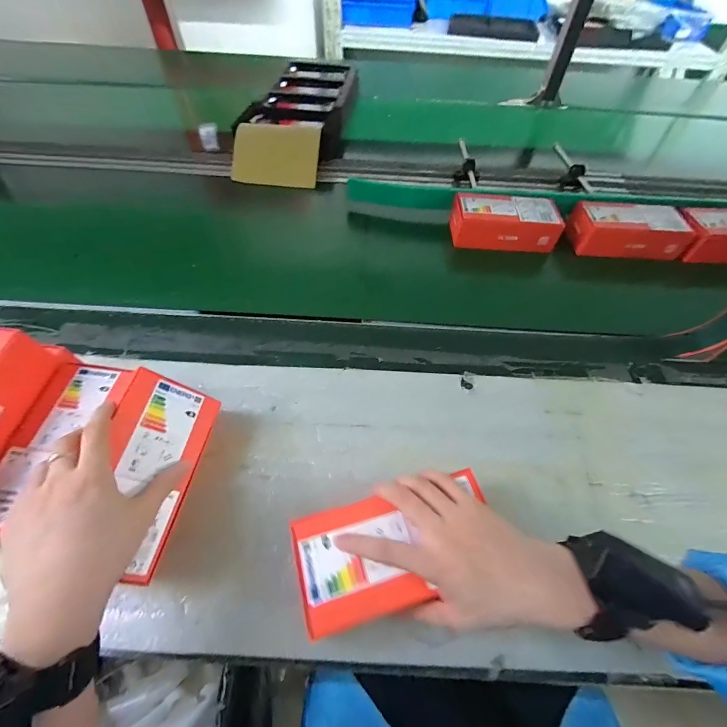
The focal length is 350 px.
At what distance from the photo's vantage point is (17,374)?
353mm

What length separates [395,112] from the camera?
4.274ft

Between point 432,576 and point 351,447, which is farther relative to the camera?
point 351,447

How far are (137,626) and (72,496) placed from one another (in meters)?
0.152

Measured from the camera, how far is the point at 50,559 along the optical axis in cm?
23.8

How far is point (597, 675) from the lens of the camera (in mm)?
309

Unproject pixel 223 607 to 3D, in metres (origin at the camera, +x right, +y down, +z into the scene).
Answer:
(-0.132, 0.231, 0.333)

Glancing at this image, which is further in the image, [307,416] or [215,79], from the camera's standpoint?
[215,79]

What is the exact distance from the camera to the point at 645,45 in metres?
1.569

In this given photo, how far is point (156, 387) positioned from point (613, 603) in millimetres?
415

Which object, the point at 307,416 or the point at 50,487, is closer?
the point at 50,487

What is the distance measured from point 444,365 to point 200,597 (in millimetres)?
380

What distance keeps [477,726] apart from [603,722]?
169 millimetres

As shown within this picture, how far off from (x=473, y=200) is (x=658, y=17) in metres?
1.811

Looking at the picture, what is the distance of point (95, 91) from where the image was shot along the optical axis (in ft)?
4.989

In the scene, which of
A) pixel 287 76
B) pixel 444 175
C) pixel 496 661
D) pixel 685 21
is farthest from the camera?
pixel 685 21

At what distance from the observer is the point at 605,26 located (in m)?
1.592

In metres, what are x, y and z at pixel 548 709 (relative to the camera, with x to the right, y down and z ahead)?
(0.207, 0.389, 0.395)

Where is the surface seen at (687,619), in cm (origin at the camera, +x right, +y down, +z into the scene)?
(20.0, 15.8, 21.7)

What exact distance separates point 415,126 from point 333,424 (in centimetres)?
132.3

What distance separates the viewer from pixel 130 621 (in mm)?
323

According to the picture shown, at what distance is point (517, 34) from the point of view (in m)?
1.708

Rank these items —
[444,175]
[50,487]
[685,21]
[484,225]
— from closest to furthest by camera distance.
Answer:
[50,487] → [484,225] → [444,175] → [685,21]
